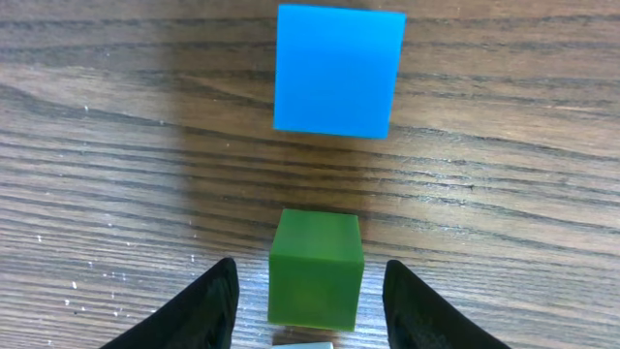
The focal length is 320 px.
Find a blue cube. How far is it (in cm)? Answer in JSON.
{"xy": [339, 43], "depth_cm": 6.4}
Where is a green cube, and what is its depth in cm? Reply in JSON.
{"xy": [317, 255], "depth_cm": 8.4}
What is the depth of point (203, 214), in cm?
11.2
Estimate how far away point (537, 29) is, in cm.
8.5
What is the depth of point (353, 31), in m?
0.063
